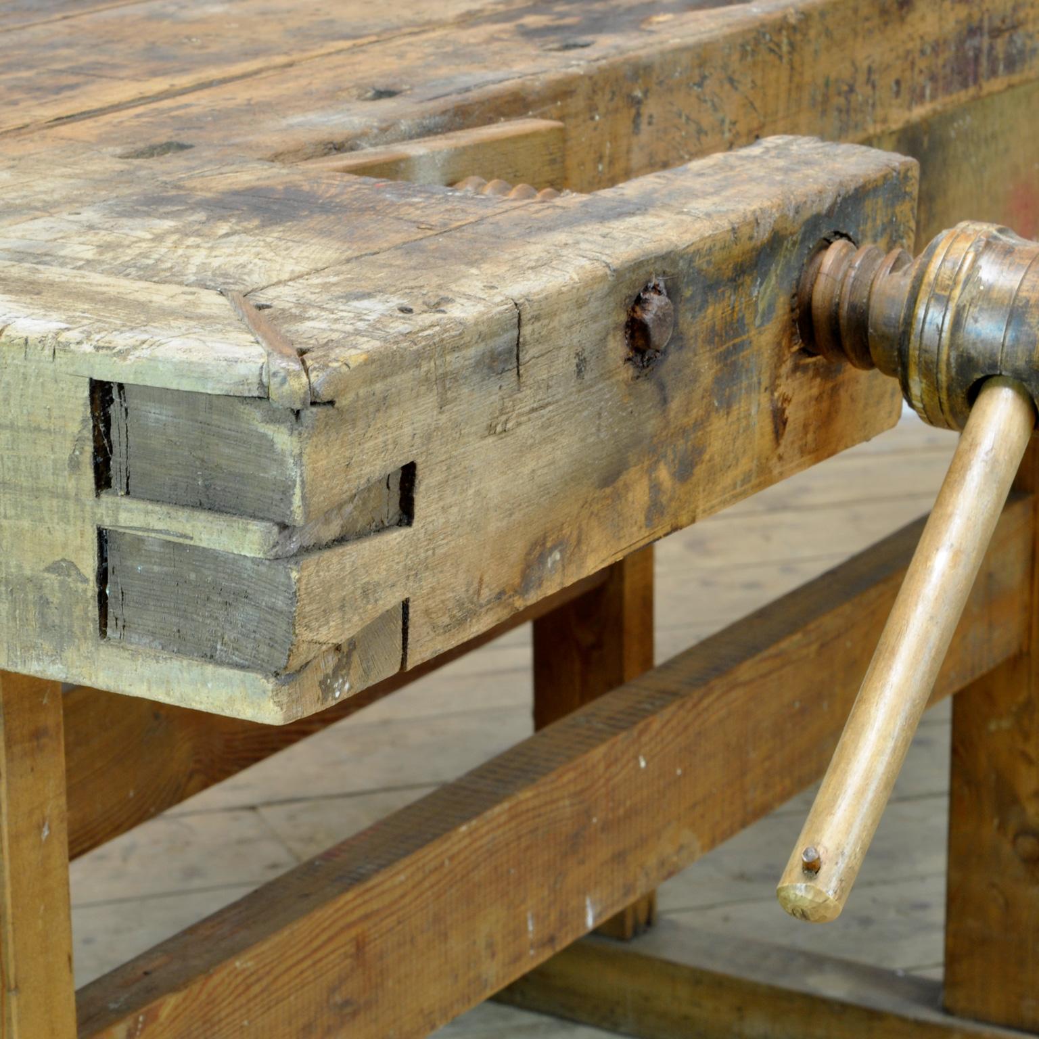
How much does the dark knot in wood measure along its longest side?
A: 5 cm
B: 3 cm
B: 3 cm
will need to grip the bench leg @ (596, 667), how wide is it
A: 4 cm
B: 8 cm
B: 8 cm
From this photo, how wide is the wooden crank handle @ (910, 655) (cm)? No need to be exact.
2 cm
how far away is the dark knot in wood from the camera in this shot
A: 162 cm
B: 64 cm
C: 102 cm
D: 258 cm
C: 102 cm
